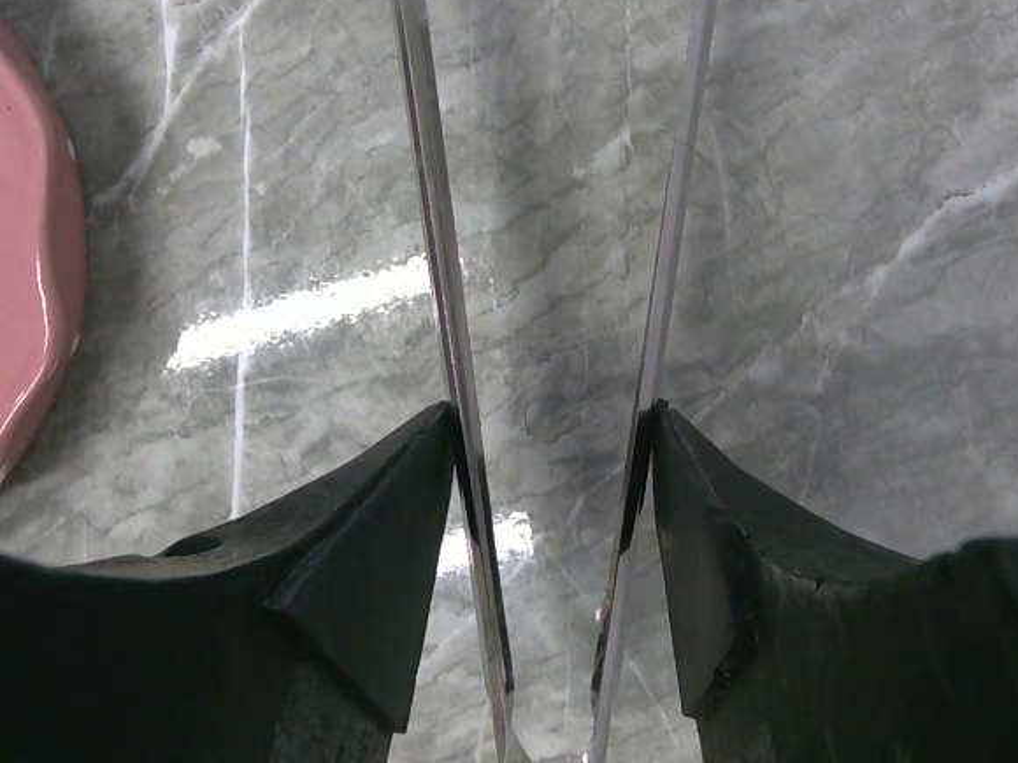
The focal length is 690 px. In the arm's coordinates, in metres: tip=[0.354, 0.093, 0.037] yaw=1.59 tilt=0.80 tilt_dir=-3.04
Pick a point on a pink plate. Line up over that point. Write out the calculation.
Pink plate: at (41, 188)
Going straight down, the gripper lands at: (565, 402)
Error right in the picture ≈ -0.118 m
Error up in the picture ≈ 0.052 m
Picture right, in the arm's axes = (cos(yaw), sin(yaw)) = (cos(1.59), sin(1.59)) = (-0.019, 1.000)
Picture up, in the arm's axes = (-sin(yaw), cos(yaw)) = (-1.000, -0.019)
Move = error right × picture right + error up × picture up = -0.118 × (-0.019, 1.000) + 0.052 × (-1.000, -0.019) = (-0.050, -0.119) m
Target = tip + move = (0.354, 0.093) + (-0.050, -0.119) = (0.304, -0.026) m
Length of the move = √((-0.050)² + (-0.119)²) = 0.129 m
Already lined up (within 0.02 m)? 0.129 ≥ 0.02, so no
